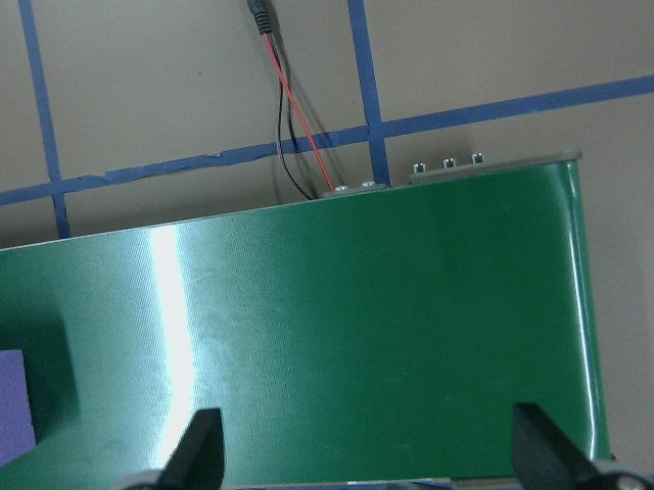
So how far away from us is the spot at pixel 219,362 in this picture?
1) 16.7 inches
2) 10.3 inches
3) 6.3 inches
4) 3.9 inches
2) 10.3 inches

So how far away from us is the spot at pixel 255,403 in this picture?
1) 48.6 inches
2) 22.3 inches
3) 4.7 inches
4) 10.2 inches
4) 10.2 inches

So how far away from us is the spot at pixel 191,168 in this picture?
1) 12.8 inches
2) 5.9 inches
1) 12.8 inches

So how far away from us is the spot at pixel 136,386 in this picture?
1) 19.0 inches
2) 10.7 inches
2) 10.7 inches

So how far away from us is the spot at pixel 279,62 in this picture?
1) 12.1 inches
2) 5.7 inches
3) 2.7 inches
1) 12.1 inches

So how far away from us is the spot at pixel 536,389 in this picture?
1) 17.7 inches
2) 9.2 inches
2) 9.2 inches

